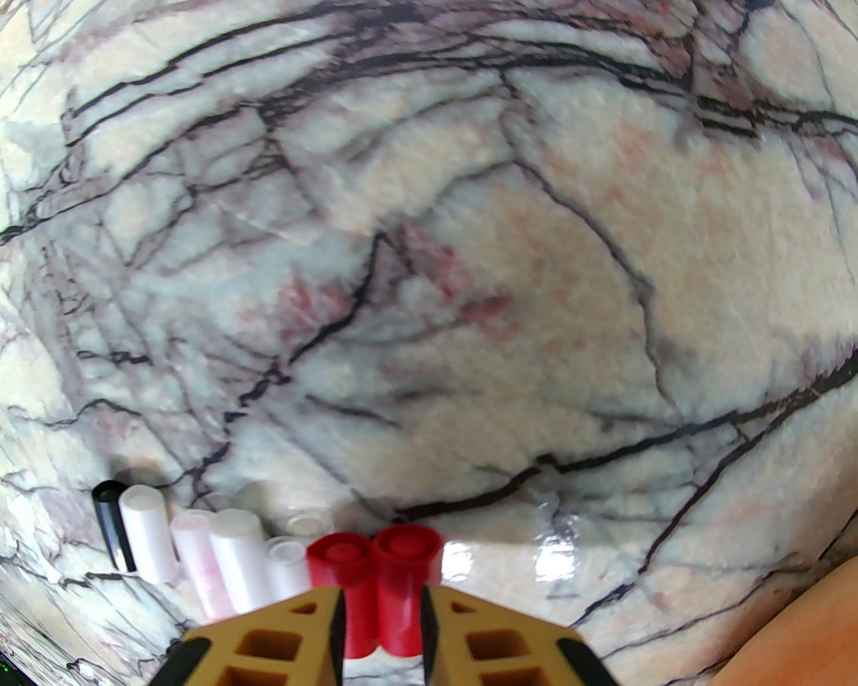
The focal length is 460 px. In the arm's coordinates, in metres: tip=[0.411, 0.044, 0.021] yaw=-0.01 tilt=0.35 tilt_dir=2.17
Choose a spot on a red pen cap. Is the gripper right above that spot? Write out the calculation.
Red pen cap: at (405, 576)
Where the gripper would land: (402, 553)
Error right in the image ≈ 0.001 m
Error up in the image ≈ -0.006 m
Image right, in the arm's axes = (cos(yaw), sin(yaw)) = (cos(-0.01), sin(-0.01)) = (1.000, -0.010)
Image up, in the arm's axes = (-sin(yaw), cos(yaw)) = (0.010, 1.000)
Move = error right × image right + error up × image up = 0.001 × (1.000, -0.010) + (-0.006) × (0.010, 1.000) = (0.001, -0.006) m
Goal = tip + move = (0.411, 0.044) + (0.001, -0.006) = (0.412, 0.038) m
Length of the move = √(0.001² + (-0.006)²) = 0.006 m
Lined up (within 0.02 m)? 0.006 < 0.02, so yes
